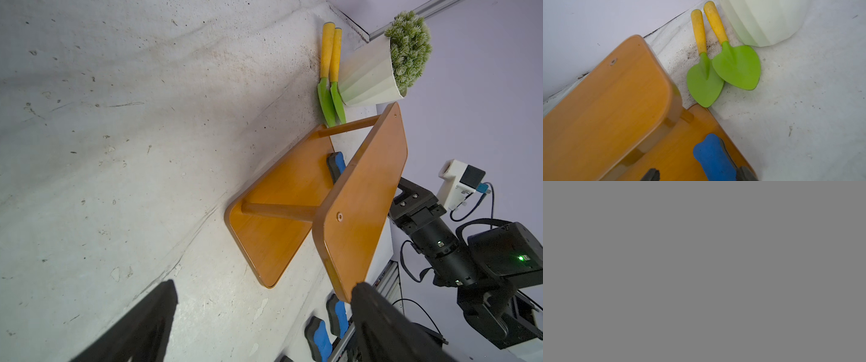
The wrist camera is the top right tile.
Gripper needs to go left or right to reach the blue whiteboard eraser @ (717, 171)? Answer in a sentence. Compared with the jaws, the blue whiteboard eraser @ (717, 171) is off to the right.
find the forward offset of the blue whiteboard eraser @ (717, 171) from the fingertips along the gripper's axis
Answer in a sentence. The approach depth from the fingertips to the blue whiteboard eraser @ (717, 171) is about 0.04 m.
